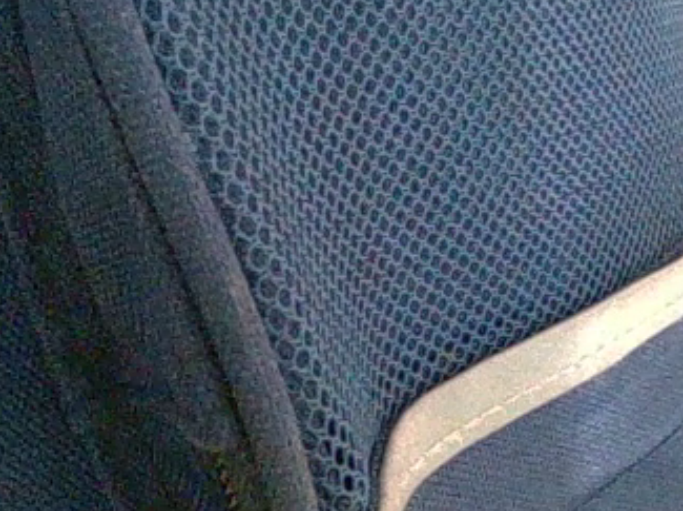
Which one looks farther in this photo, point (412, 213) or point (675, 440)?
point (675, 440)

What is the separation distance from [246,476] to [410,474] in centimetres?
2.2

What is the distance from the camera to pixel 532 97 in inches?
4.41

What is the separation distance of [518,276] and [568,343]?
1.5 cm

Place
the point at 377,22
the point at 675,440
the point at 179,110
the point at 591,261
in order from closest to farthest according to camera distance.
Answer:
the point at 179,110 → the point at 377,22 → the point at 591,261 → the point at 675,440

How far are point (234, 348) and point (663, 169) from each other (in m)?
0.093

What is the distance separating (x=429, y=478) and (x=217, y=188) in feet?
0.152

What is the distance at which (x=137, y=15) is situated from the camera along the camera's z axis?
7.1 cm

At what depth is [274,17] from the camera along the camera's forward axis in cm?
8.5

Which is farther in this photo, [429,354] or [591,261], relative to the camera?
[591,261]

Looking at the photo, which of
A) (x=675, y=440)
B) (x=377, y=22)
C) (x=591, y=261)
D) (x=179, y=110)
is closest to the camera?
(x=179, y=110)

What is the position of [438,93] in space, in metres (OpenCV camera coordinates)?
(0.012, -0.019, 0.100)

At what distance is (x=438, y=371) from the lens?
100 millimetres

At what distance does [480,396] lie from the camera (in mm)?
104

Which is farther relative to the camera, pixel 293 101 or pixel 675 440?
pixel 675 440

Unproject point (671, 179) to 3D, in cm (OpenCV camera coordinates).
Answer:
(5.6, -1.3, 14.1)

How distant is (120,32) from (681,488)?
12.6 centimetres

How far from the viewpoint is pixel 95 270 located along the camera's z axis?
84 mm

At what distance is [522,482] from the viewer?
113 mm

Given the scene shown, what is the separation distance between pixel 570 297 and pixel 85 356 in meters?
0.067

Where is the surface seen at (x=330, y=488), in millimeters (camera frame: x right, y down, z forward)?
(-1, 23, 80)

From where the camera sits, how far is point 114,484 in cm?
10.1

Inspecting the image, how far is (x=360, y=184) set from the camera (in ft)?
0.306
